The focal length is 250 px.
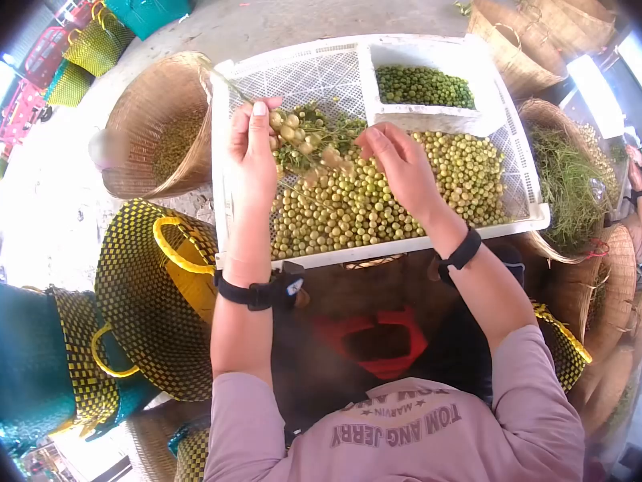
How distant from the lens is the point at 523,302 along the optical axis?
23.5cm

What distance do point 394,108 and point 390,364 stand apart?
1.901 feet

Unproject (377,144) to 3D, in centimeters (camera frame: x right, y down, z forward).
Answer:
(6.2, -10.8, 25.5)

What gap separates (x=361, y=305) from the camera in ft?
2.888

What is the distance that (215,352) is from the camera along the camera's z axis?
0.286 m

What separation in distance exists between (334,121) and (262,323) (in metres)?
0.481

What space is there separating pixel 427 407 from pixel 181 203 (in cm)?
126.7

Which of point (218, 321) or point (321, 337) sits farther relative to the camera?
point (321, 337)

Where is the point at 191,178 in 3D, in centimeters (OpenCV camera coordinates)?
(-43.4, -21.0, 72.7)

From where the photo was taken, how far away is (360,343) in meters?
0.756

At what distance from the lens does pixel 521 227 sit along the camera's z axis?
44.9cm

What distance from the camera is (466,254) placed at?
0.253m

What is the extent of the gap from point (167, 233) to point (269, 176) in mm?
954

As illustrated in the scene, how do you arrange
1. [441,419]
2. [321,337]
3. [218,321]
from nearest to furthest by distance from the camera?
[441,419] → [218,321] → [321,337]

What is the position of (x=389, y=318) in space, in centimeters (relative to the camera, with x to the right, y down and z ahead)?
(23.9, 27.0, 81.1)

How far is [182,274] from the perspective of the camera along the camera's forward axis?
1.027 meters

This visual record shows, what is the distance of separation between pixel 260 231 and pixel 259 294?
7.5 centimetres

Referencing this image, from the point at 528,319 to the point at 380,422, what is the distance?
0.236 metres

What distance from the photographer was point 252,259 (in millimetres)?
270

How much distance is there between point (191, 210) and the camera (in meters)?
1.110

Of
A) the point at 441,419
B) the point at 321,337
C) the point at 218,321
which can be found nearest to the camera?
the point at 441,419
